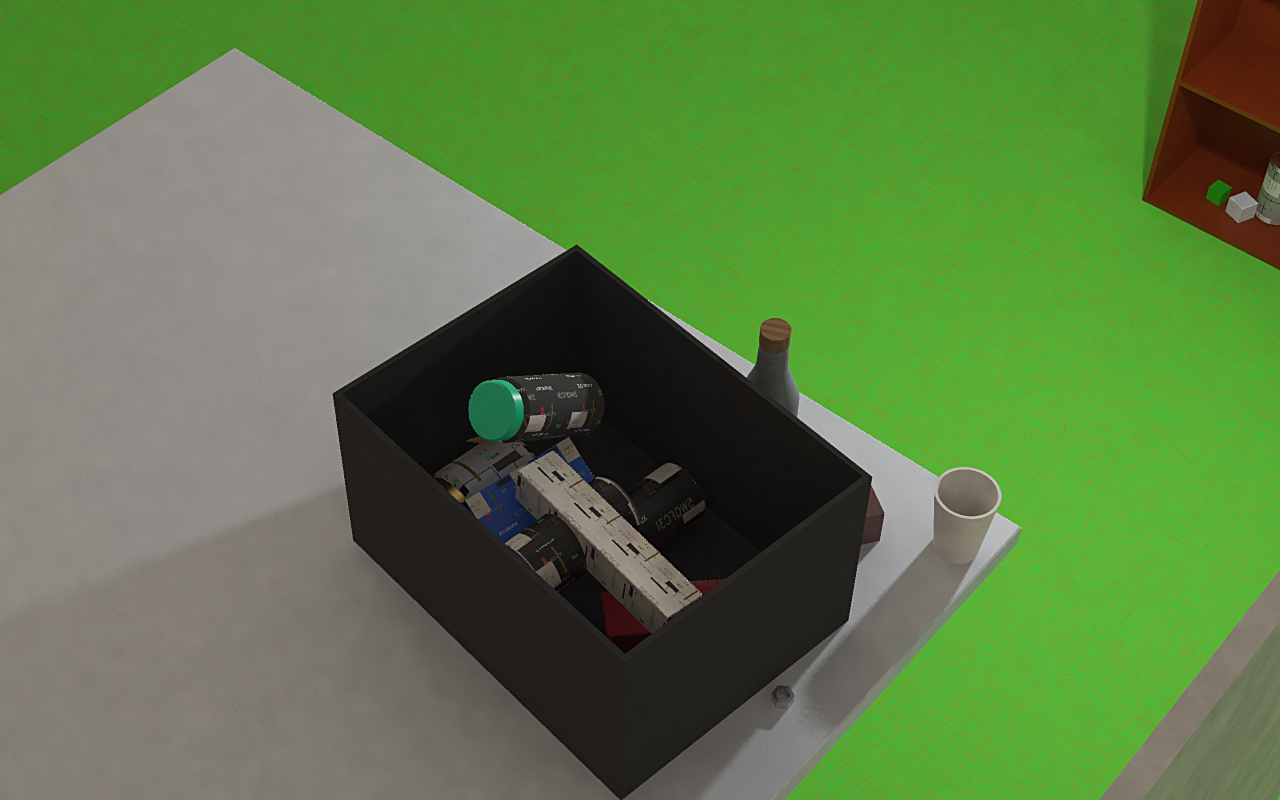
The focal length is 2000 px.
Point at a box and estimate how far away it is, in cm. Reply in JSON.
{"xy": [607, 542], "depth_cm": 177.7}
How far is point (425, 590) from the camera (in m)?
1.923
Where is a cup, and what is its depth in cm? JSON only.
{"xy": [963, 512], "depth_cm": 201.3}
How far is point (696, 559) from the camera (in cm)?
199.6
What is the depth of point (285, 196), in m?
2.344
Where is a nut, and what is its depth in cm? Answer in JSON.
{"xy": [785, 692], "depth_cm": 189.1}
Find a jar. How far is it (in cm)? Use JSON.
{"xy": [536, 407], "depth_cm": 181.0}
